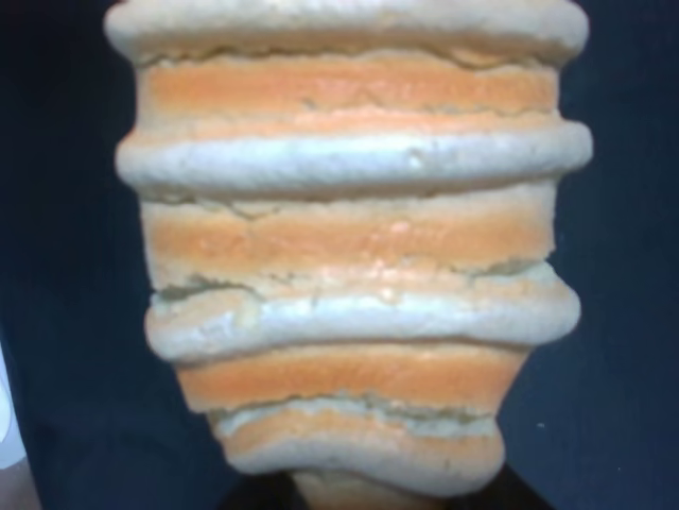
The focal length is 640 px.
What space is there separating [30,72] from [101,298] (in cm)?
11.5

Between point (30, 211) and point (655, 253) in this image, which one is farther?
point (655, 253)

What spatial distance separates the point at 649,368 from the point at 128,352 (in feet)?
0.978

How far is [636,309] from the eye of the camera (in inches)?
14.90

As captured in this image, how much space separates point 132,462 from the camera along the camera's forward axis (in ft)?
1.159

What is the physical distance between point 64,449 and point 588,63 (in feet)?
1.144

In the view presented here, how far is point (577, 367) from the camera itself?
1.244ft

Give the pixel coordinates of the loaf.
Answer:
[350,256]

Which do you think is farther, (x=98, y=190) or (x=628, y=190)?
(x=628, y=190)

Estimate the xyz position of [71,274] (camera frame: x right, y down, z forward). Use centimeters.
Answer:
(-13.8, 1.0, 33.3)

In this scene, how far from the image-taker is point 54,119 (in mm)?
319

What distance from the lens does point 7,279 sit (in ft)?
1.083

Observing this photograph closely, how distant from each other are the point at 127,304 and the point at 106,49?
12.7 centimetres

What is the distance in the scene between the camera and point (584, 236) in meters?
0.366

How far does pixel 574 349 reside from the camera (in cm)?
37.7

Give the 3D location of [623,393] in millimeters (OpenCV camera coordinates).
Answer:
(167, 82, 387)

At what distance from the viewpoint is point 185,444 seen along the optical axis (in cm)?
35.5
